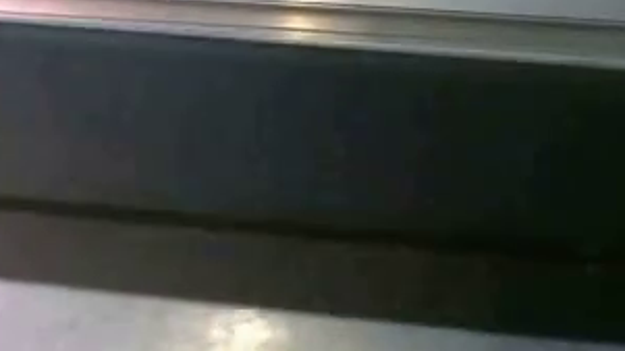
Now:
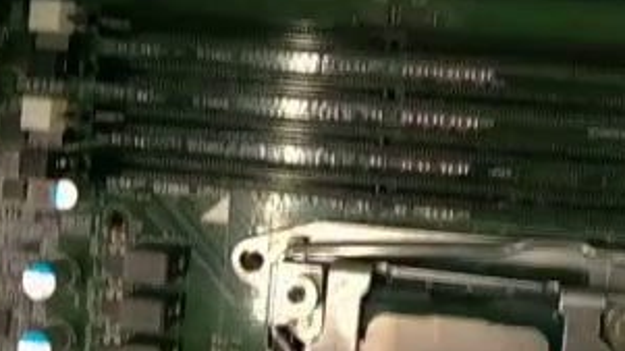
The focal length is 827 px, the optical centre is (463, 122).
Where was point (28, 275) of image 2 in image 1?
out of view
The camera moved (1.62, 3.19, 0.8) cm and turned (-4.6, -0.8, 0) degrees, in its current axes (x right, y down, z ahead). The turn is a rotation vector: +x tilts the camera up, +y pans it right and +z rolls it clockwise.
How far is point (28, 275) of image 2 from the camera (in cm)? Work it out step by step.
In image 1: out of view, so can't triangulate
Estimated depth ≈ 18.0 cm
